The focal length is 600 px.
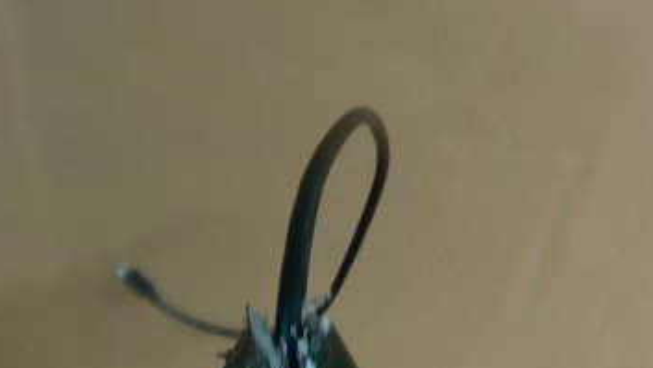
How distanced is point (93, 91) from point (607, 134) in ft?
0.86

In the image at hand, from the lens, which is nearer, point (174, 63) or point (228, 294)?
point (174, 63)

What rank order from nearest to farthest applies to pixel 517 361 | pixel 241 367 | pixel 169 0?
1. pixel 241 367
2. pixel 169 0
3. pixel 517 361

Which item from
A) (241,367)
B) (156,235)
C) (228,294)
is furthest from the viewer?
(228,294)

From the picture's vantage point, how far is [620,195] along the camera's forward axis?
0.33m

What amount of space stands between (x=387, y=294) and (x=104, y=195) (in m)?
0.18

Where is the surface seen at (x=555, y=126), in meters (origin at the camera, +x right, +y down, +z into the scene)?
(0.114, -0.029, 0.309)

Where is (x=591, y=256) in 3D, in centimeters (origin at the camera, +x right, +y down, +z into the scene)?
(15.0, 4.1, 35.7)

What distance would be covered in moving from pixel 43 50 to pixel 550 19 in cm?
24.3

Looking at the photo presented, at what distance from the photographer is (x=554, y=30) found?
28.1cm

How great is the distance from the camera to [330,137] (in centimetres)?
30.6

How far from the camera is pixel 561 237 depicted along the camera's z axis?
0.35m

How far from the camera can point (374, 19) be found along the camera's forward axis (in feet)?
0.91

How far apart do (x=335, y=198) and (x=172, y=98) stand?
10.4 centimetres

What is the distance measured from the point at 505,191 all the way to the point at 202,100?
0.17 metres

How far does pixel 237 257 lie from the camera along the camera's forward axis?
14.30 inches

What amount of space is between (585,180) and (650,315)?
0.12m

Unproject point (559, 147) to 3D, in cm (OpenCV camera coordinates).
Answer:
(11.8, -1.9, 31.6)

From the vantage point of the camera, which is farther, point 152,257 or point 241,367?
point 152,257

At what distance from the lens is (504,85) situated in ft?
0.97

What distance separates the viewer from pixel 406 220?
13.51 inches

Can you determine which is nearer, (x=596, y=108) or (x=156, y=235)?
(x=596, y=108)

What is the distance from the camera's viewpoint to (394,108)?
11.93 inches
